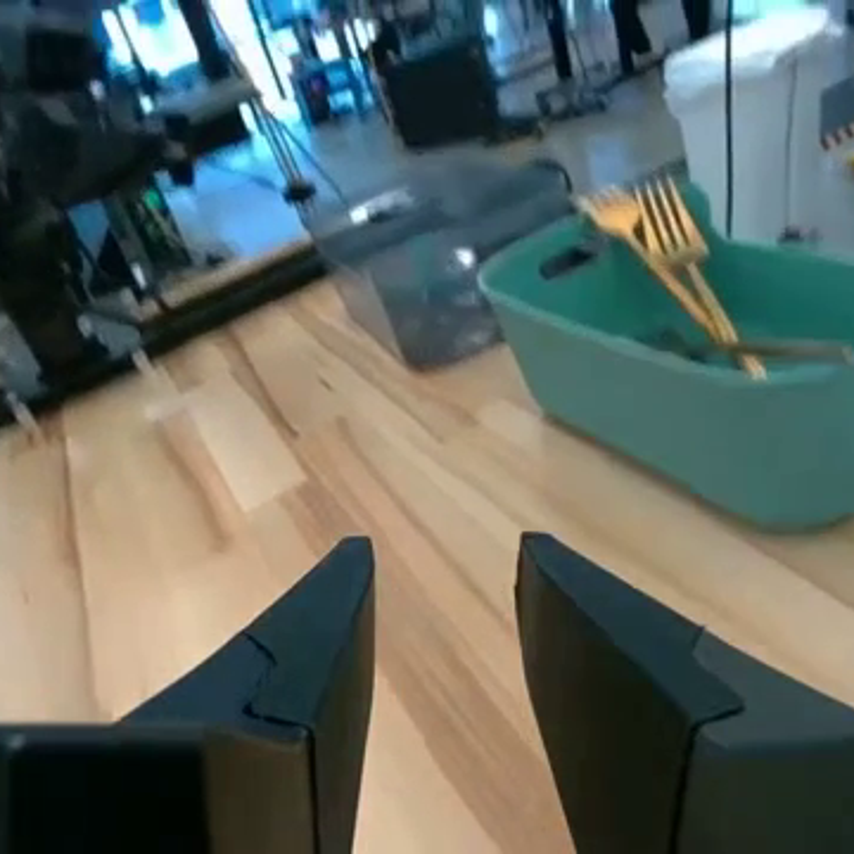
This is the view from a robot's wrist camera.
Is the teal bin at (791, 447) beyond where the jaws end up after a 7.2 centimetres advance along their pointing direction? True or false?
True
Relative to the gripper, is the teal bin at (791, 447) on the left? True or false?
False
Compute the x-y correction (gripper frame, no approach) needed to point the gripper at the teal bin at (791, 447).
Right 12.8 centimetres, then down 4.0 centimetres
